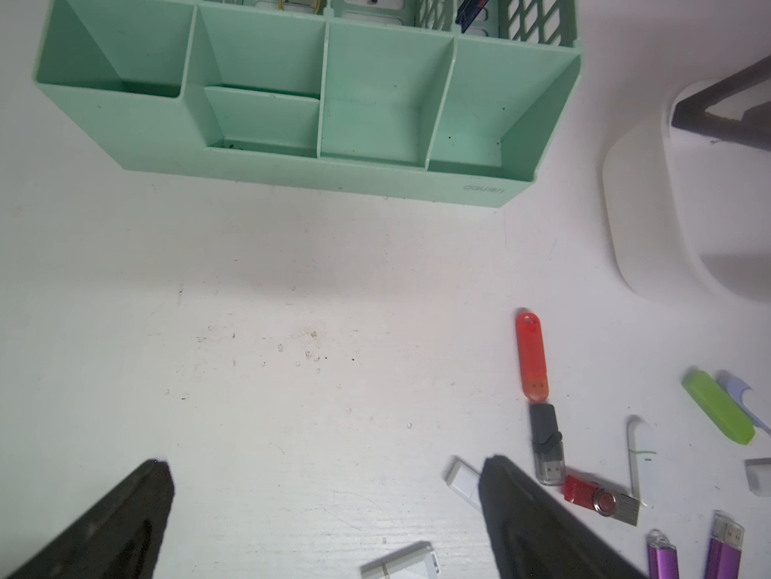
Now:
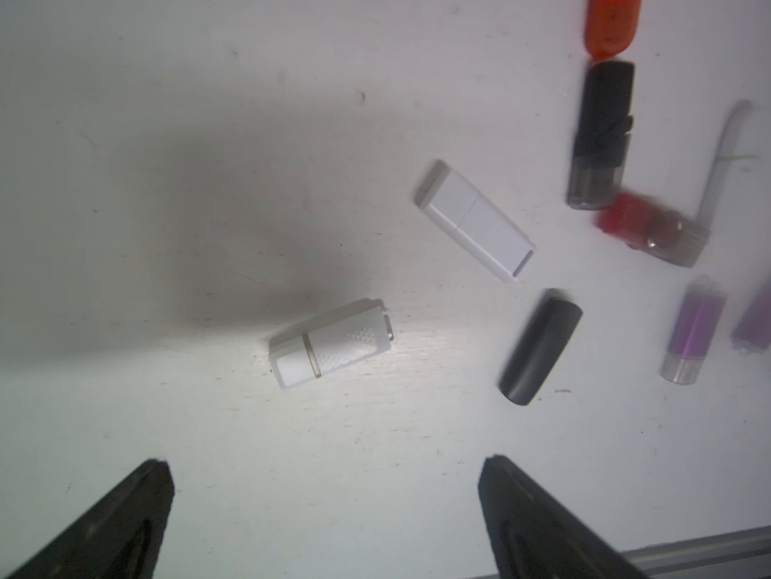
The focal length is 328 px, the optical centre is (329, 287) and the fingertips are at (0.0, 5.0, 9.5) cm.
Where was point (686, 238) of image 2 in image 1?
[622, 506]
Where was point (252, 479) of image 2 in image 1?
out of view
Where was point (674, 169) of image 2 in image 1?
[604, 458]
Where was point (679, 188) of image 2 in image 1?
[612, 471]
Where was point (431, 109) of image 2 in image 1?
[446, 429]
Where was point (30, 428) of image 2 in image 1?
out of view
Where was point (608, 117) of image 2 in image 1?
[547, 432]
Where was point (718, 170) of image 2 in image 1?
[632, 459]
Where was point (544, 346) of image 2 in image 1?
out of view
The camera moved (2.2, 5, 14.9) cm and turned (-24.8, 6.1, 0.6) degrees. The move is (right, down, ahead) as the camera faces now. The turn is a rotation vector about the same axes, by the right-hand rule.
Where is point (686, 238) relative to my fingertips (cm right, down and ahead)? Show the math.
Same point in image 1: (622, 506)
Lens distortion: small
Corrected for the turn = (622, 506) rotated by (24.8, -6.1, -0.6) degrees = (529, 328)
Disparity in x = 529 - 686 = -157 px
Pixels from centre = 529 - 329 = 200 px
Depth = (focal length * move right - pixels from centre * move ahead) / disparity = (328 * 2.2 - 200 * 14.9) / (-157) = (721.6 - 2980) / (-157) = -2258.4 / (-157) = 14.4 cm
Right of the camera ~ 15.8 cm
Down from the camera ~ -2.0 cm
From the fingertips = (right, down, depth) - fingertips = (15.8, -2.0, 14.4) - (0.0, 5.0, 9.5) = (15.8, -7.0, 4.9) cm
Between the fingers? no
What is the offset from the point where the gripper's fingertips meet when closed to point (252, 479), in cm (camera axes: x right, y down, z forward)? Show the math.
Same point in image 1: out of view, so can't triangulate
Estimated depth ~ 15.7 cm
Right of the camera ~ -3.7 cm
Down from the camera ~ 8.6 cm
From the fingertips = (right, down, depth) - fingertips = (-3.7, 8.6, 15.7) - (0.0, 5.0, 9.5) = (-3.7, 3.6, 6.2) cm
Between the fingers? no
